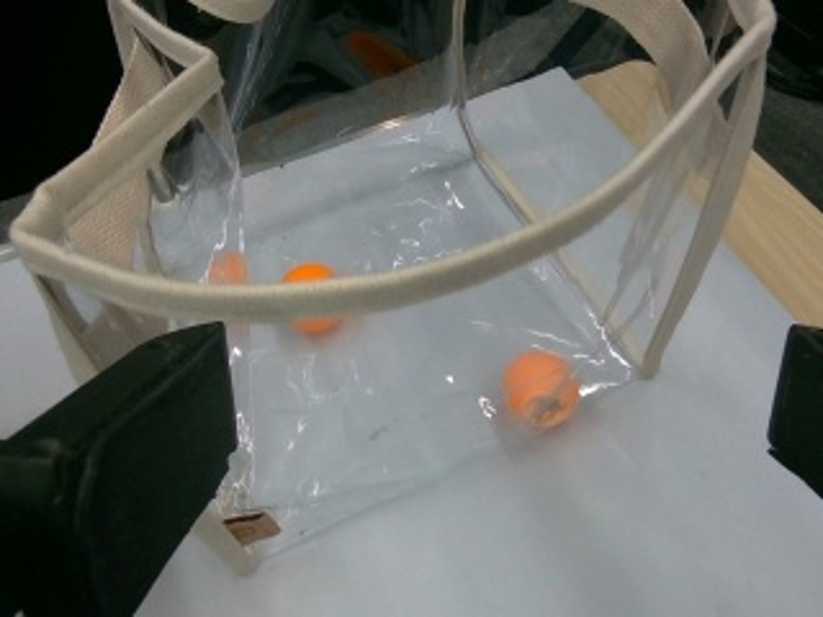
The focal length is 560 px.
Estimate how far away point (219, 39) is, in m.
0.236
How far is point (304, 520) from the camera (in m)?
0.290
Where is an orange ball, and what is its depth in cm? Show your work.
Location: (541, 379)
Edges: (542, 353), (542, 428)
Size in the image = 428 - 353 = 75 px
Actual size ≈ 4.5 cm
Distance from the camera = focal length · actual size / size in the image = 560 · 4.5 / 75 = 33.6 cm
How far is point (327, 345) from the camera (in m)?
0.341
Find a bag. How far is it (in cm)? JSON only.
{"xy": [407, 183], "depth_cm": 40.6}
